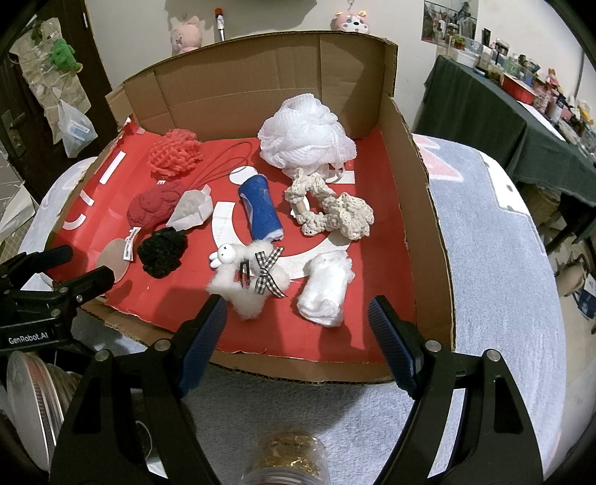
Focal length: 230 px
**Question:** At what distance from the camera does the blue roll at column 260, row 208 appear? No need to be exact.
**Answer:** 19 centimeters.

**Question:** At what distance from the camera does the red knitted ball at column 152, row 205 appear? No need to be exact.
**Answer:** 19 centimeters.

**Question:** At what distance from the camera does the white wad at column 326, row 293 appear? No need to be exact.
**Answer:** 15 centimeters.

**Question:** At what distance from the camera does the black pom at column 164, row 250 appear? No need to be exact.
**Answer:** 17 centimeters.

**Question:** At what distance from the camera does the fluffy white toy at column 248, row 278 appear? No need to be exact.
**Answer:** 16 centimeters.

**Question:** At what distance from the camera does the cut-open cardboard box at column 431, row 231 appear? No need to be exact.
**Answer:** 11 centimeters.

